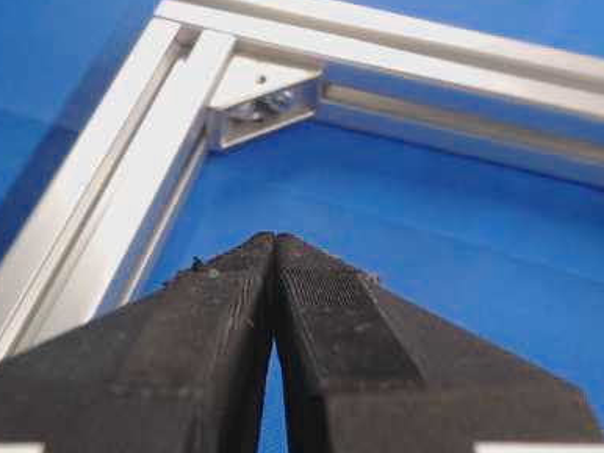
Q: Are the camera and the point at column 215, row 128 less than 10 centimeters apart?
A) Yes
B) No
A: B)
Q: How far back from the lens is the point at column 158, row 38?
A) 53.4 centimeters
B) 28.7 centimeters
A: B)
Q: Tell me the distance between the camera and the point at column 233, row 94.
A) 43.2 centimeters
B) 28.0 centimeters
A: B)
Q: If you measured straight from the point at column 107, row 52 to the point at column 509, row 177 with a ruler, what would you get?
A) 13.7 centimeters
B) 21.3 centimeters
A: A)
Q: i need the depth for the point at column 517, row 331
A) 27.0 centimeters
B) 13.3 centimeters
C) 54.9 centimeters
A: A)
